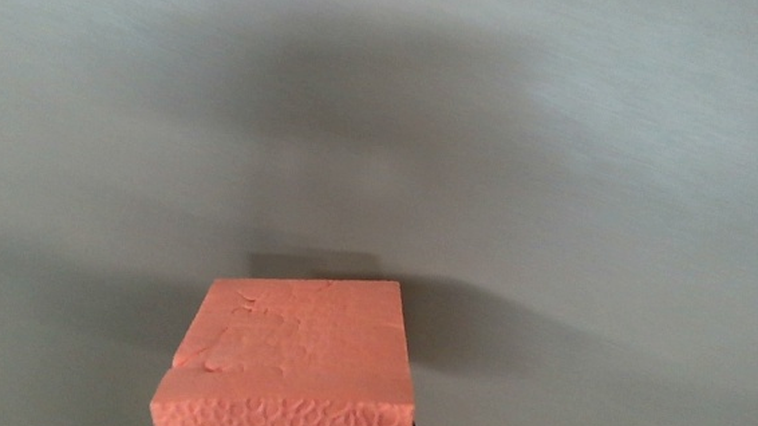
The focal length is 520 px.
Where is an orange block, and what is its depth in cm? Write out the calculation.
Pixel: (283, 402)
Opposite edges: (152, 413), (413, 413)
Span in the image = 413 - 152 = 261 px
Real span ~ 6.0 cm
Distance = focal length * real span / span in the image = 520 * 6.0 / 261 = 12.0 cm
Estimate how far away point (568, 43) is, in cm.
15.6
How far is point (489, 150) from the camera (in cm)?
16.9
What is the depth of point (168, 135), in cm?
19.5
